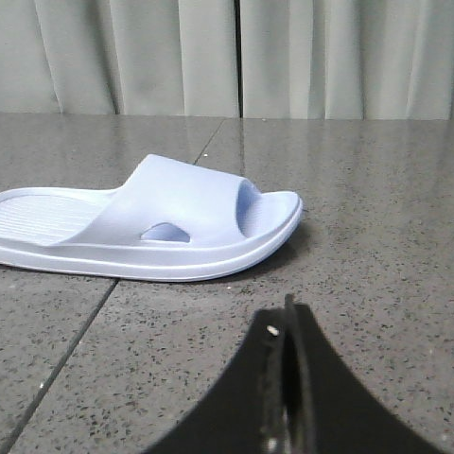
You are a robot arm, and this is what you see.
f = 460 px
* **the slipper at x=146, y=228 from gripper fingertips:** 200 mm
